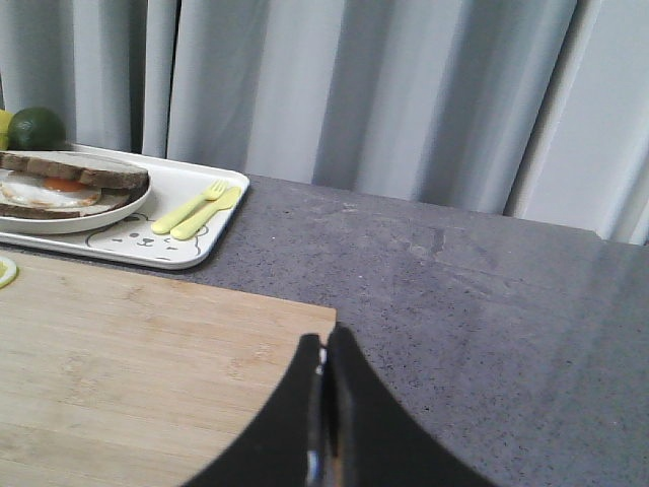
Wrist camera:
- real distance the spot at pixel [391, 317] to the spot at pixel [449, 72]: 38.4 centimeters.
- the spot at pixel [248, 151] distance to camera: 79.7 centimeters.
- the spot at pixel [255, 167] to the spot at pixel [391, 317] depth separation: 32.0 centimeters.
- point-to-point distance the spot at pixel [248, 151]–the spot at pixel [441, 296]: 41.3 centimeters.
